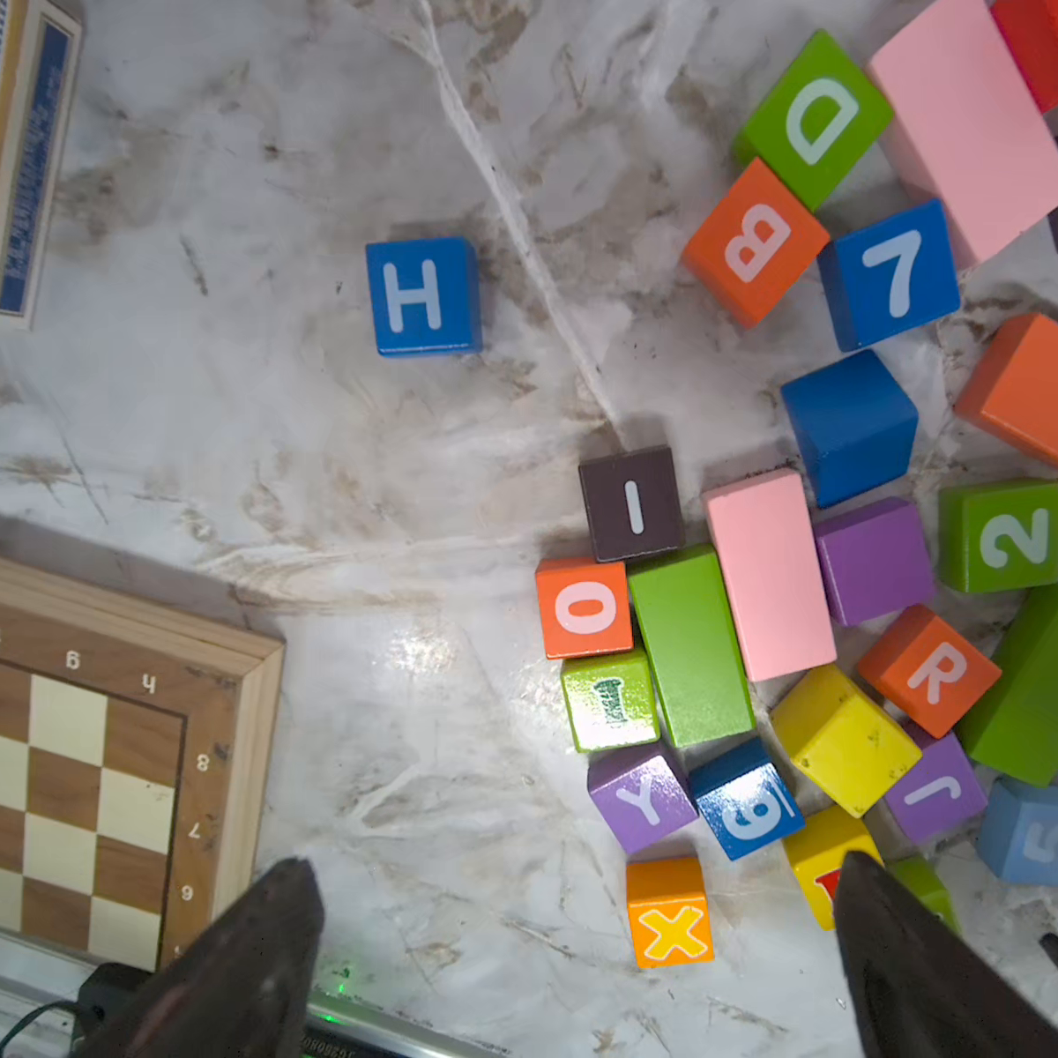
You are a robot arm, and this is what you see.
**Question:** In the camera image, which way should you move to go from the long green block @ (679, 597) toward the yellow cube @ (844, 740), left or right?
**Answer:** right

**Question:** Someone behind the camera is looking at the yellow cube @ (844, 740). Which way should they turn their head to see the long green block @ (679, 597), left or right?
**Answer:** left

